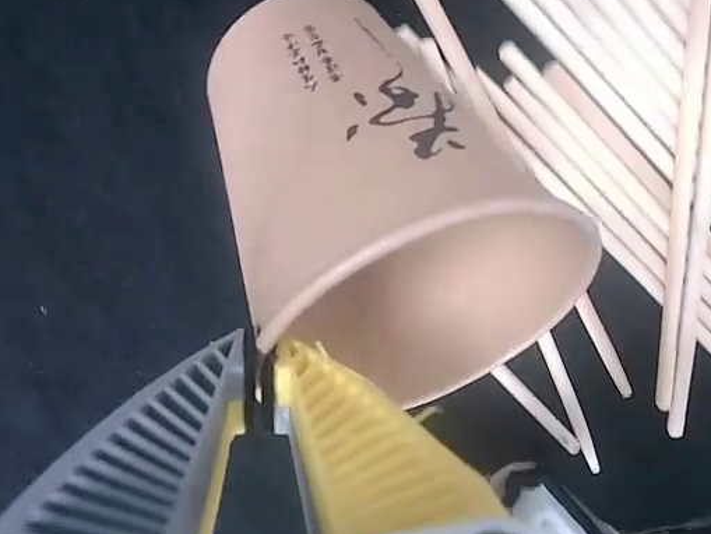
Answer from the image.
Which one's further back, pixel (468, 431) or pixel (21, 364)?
pixel (468, 431)

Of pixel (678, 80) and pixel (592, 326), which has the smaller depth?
pixel (678, 80)

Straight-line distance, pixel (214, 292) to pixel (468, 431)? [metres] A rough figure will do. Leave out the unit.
0.12

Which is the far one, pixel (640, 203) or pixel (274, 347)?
pixel (640, 203)

